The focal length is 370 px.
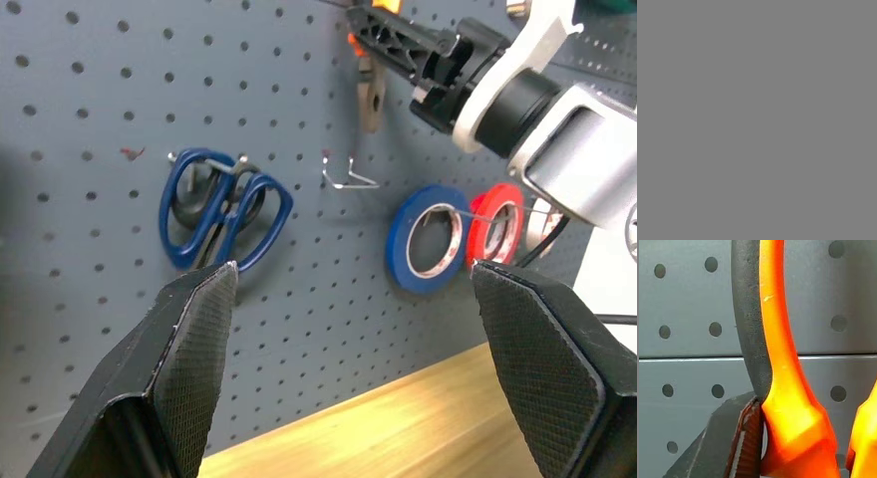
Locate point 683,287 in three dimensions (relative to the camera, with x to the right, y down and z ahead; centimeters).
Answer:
(-3.0, -2.9, 15.6)

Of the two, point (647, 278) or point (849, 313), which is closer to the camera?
point (849, 313)

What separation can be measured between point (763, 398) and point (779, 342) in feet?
0.045

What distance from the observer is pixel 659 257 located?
0.161 meters

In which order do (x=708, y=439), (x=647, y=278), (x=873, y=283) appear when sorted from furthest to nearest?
(x=647, y=278) → (x=873, y=283) → (x=708, y=439)

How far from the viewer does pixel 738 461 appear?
69 millimetres

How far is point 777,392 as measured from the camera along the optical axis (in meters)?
0.082

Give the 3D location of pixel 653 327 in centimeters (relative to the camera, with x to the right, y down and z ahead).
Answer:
(-4.5, -1.3, 16.4)

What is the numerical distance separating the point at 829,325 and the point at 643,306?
3.29 inches

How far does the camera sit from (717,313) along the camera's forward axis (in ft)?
0.492

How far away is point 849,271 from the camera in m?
0.127

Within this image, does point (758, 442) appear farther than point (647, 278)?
No

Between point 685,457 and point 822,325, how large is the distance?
7.9 cm

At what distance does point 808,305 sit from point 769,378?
0.195 ft

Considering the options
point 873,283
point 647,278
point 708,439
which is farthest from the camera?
point 647,278

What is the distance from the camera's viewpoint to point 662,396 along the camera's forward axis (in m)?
0.166

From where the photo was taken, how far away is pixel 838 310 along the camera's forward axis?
0.130 metres

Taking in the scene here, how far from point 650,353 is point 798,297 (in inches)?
2.84

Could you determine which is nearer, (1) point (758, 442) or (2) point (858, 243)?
(1) point (758, 442)

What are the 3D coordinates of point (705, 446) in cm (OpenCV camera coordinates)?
(-1.0, 1.7, 7.2)

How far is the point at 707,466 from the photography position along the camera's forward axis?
0.067m

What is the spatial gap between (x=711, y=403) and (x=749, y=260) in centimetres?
8.4

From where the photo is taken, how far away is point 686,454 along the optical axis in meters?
0.072
